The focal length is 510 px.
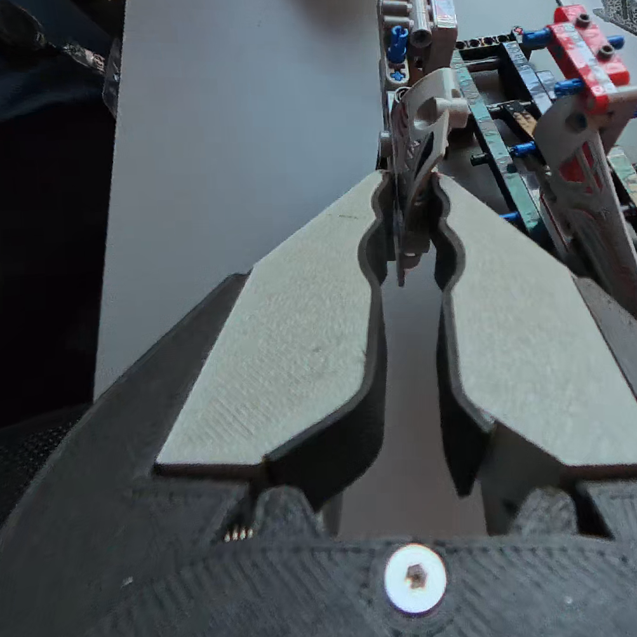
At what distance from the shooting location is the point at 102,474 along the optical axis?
73 mm

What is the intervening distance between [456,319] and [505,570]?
40 millimetres

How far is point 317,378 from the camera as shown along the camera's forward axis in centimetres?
7.9

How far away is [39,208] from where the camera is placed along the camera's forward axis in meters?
0.361

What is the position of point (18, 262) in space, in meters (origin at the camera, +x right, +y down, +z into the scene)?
(-0.184, -0.041, 0.367)

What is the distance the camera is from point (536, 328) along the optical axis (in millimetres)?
80

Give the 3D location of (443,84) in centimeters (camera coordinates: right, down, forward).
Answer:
(3.2, -6.0, 12.0)

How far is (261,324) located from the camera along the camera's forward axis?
0.089 meters

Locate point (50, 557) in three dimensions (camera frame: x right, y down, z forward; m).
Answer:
(-0.027, 0.024, 0.067)

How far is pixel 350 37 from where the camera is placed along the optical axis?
259 millimetres

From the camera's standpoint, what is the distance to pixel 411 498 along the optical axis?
0.649 feet

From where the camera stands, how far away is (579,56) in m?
0.139

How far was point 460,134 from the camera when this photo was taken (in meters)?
0.236
